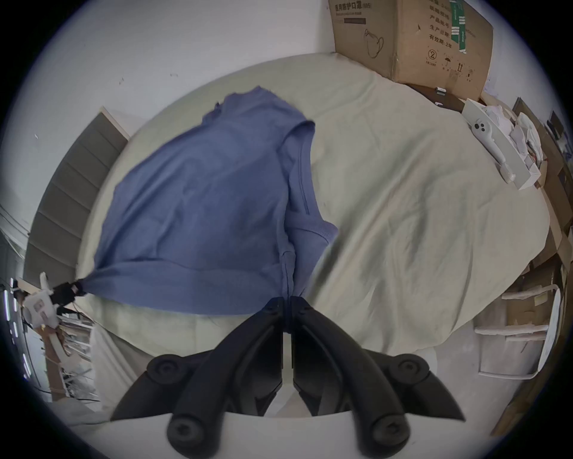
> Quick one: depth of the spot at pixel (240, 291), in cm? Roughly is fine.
17 cm.
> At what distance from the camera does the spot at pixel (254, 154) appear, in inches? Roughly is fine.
10 in.
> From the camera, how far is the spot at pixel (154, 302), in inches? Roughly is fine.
7 in.
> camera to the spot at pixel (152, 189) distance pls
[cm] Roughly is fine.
28 cm.
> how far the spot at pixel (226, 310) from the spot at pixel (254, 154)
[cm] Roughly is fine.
23 cm.
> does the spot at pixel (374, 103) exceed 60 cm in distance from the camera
No.
